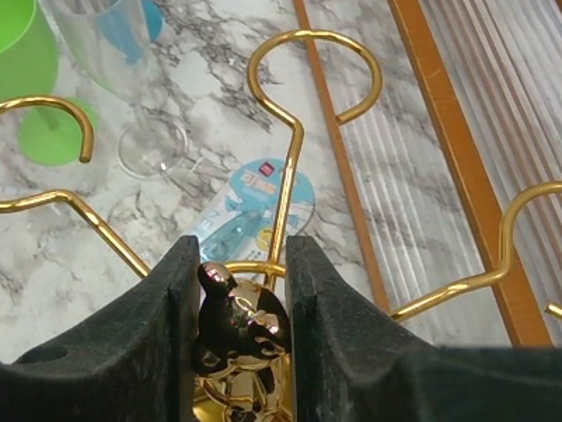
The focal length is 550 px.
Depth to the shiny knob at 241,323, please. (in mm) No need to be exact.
127
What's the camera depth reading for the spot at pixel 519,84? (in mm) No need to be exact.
543
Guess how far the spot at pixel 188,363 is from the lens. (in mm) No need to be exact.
113
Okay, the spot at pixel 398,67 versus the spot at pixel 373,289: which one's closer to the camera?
spot at pixel 373,289
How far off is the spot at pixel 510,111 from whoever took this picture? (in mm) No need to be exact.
536
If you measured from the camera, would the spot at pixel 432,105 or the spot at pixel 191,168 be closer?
spot at pixel 432,105
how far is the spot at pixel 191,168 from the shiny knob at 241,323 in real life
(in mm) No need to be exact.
396
